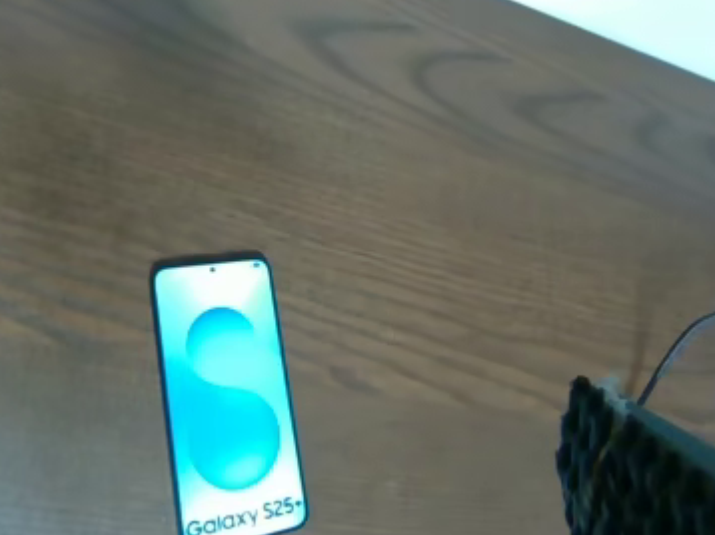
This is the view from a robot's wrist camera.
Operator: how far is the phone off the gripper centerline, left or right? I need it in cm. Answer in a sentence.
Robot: Compared with the fingertips, the phone sits off to the side by 2.2 cm left.
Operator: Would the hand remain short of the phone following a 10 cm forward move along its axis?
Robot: yes
